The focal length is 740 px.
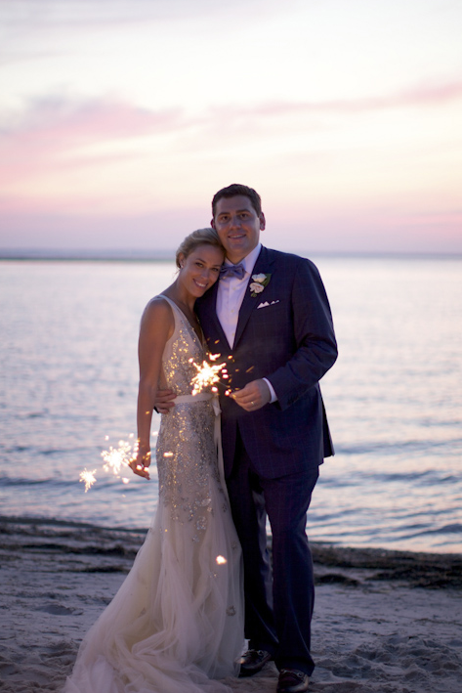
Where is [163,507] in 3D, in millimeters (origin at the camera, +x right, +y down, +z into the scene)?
(-380, 906, 4180)

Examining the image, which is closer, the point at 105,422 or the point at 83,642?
the point at 83,642

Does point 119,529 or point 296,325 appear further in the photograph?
point 119,529

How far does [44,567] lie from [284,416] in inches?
143

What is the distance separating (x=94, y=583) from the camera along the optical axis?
20.3ft

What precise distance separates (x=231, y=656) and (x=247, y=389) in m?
1.53

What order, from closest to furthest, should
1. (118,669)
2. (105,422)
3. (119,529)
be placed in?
(118,669) → (119,529) → (105,422)

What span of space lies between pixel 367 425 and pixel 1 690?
10.7 m

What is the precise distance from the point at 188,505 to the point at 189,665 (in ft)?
2.65

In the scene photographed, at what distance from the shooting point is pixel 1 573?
246 inches

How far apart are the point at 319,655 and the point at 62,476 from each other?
20.9 feet

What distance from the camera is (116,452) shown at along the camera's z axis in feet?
13.4

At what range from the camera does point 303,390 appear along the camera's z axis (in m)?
3.87

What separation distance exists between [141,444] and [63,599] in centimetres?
209

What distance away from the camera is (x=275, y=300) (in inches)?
158

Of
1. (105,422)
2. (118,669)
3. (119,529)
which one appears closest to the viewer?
(118,669)

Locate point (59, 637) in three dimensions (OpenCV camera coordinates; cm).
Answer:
(-106, 179, 459)

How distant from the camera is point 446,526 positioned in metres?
8.54

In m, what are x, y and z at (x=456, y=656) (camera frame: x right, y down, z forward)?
(1.32, 1.81, 4.41)

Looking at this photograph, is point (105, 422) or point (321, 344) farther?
point (105, 422)

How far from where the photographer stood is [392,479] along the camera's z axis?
1035cm

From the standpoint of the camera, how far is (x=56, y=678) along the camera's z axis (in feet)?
12.7

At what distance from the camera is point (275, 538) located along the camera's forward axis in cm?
396
